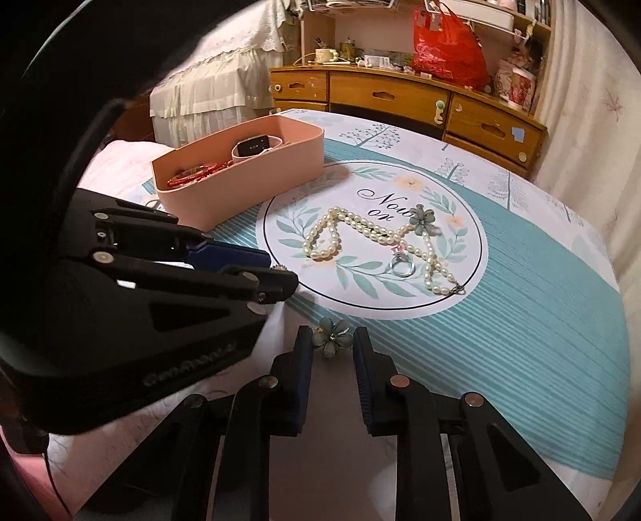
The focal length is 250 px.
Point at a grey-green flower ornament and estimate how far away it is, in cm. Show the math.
Pixel: (334, 340)
Edges: (321, 319), (339, 348)
Size in pixels = sqrt((339 - 321)**2 + (348 - 319)**2) = 34 px
Physical size ~ 1.9 cm
Depth = focal length * physical size / size in pixels = 250 * 1.9 / 34 = 14.0 cm
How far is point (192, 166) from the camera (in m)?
0.247
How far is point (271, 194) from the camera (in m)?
0.218
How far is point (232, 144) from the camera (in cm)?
26.3
